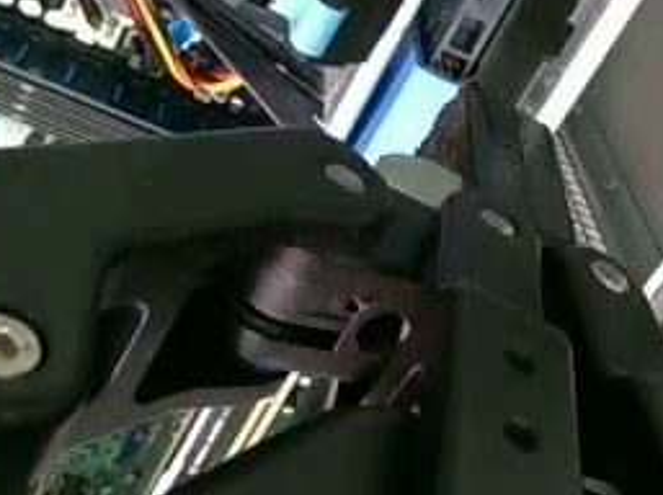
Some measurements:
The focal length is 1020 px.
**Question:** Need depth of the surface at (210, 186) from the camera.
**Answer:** The depth is 10.0 centimeters.

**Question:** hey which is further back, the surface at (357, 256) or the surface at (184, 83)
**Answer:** It would be the surface at (184, 83).

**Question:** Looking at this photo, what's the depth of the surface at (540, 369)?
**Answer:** It's 9.2 centimeters away.

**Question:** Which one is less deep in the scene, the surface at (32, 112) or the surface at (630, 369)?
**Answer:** The surface at (630, 369), by the look of it.

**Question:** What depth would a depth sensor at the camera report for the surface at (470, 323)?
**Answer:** It's 9.4 centimeters away.

